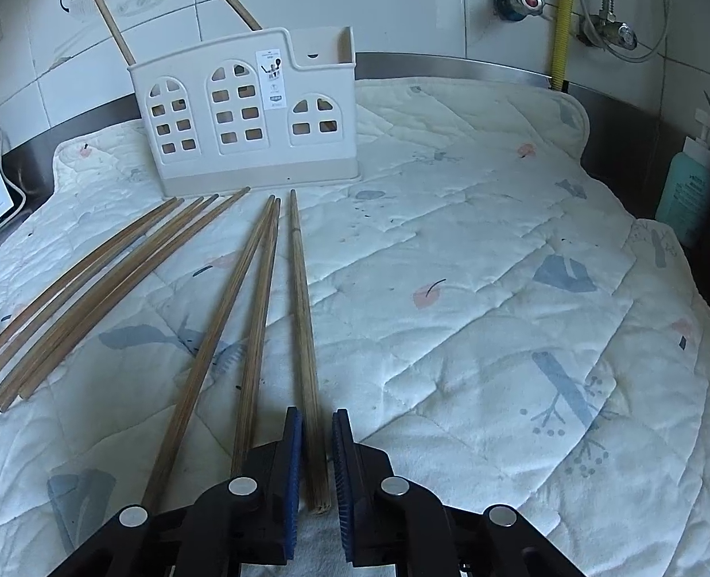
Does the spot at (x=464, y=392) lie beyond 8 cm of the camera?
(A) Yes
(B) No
A
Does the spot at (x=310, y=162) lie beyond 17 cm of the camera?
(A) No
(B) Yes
B
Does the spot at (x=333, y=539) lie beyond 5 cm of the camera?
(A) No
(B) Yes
B
